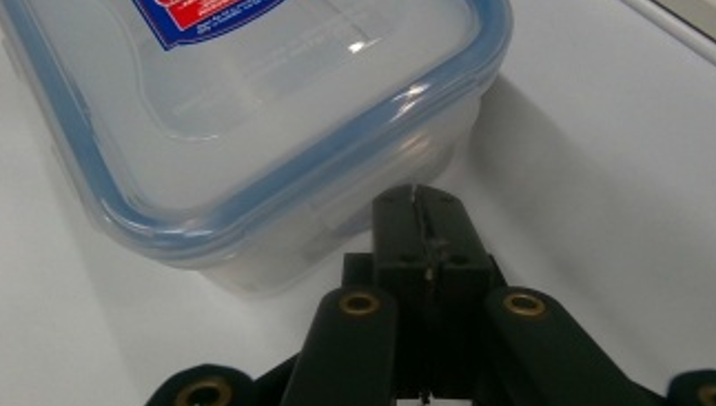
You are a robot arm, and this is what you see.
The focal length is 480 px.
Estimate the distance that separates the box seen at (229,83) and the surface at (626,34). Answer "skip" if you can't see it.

129 mm

